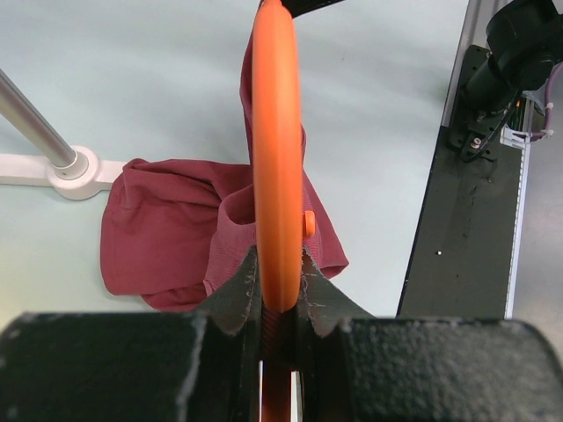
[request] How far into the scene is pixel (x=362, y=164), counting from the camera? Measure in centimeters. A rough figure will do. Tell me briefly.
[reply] Around 45 cm.
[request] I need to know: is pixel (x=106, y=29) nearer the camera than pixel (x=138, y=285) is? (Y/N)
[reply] N
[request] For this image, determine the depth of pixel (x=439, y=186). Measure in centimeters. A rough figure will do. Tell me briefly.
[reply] Maybe 45 cm.
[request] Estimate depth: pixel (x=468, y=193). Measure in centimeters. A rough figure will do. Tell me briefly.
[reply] It's roughly 45 cm from the lens.
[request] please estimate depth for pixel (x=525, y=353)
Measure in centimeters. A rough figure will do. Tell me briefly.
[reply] 3 cm, roughly.
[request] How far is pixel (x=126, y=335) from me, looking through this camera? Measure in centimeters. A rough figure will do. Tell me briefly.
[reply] It's about 3 cm away.
